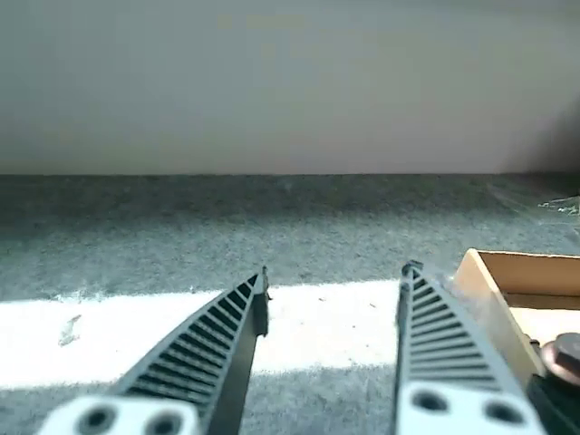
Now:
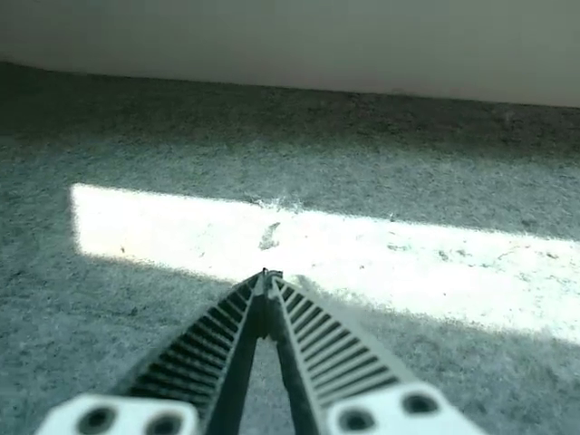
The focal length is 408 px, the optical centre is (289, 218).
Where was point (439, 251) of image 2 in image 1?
hidden
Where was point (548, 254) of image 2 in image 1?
[319, 298]
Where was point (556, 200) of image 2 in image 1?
[325, 253]
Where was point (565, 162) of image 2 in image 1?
[332, 220]
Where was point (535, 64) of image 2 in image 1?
[302, 145]
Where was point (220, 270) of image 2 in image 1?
[14, 377]
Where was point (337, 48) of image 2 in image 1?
[135, 138]
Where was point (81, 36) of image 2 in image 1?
out of view
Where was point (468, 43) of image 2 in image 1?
[248, 131]
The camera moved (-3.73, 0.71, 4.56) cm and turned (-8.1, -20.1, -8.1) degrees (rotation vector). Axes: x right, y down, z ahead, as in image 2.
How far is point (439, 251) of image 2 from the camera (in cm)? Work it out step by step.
Match in image 1: hidden, so can't triangulate
Estimated depth ≈ 27.6 cm
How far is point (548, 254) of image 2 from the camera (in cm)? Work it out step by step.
Match in image 1: (319, 298)
Lens distortion: small
With the camera's turn undone = (319, 298) rotated by (8.1, 20.1, 8.1) degrees = (462, 258)
Shift in x = 462 - 548 = -86 px
Pixels from centre = 462 - 289 = 173 px
Depth = (focal length * move right - pixels from centre * move ahead) / shift = (408 * (-3.73) - 173 * 4.56) / (-86) = (-1521.84 - 788.88) / (-86) = -2310.72 / (-86) = 26.9 cm
